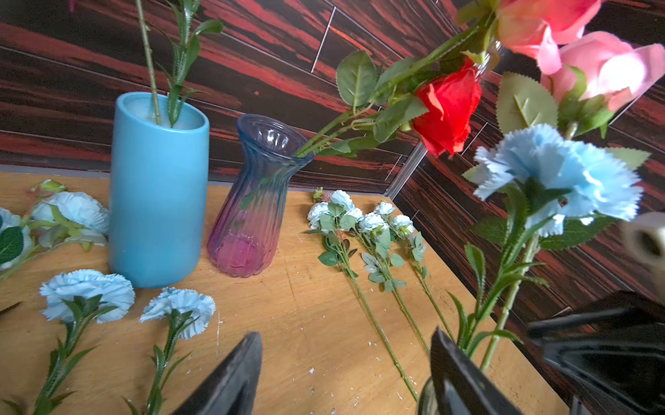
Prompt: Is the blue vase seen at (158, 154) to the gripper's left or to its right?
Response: Left.

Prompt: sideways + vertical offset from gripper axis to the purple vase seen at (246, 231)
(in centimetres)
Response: Left: 13.2cm, down: 8.3cm.

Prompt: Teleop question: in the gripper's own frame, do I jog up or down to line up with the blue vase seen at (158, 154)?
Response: Up.

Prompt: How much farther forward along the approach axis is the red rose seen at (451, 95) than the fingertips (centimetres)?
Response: Roughly 13.5cm.

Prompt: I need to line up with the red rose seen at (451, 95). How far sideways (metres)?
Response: Right: 0.085m.

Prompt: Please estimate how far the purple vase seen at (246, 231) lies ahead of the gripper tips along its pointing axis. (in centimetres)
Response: Roughly 21.5cm.

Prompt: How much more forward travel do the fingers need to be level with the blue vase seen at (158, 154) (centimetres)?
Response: Roughly 14.9cm.

